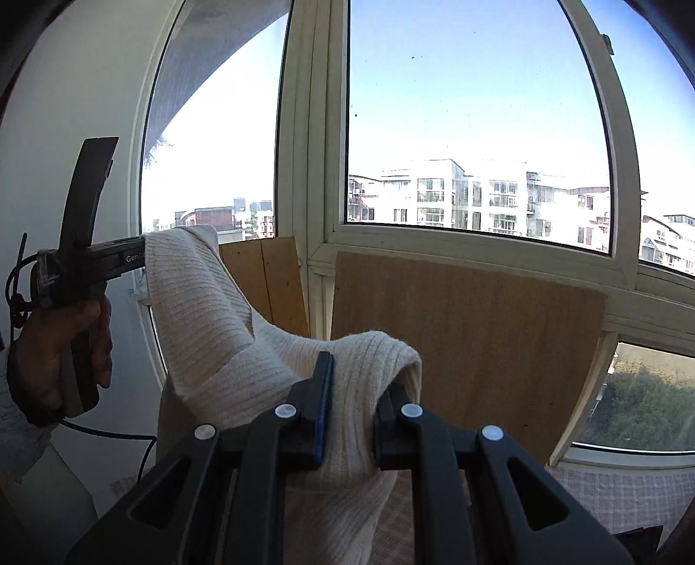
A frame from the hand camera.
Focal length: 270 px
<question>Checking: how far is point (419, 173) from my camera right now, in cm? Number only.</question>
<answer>49.5</answer>
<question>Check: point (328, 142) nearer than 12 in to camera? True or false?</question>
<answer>false</answer>
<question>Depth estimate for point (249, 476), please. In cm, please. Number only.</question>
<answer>5.1</answer>
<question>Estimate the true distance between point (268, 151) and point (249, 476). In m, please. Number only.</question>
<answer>0.695</answer>
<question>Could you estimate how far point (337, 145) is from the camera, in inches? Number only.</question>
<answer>22.3</answer>
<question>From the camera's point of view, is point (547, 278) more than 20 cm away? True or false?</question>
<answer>true</answer>
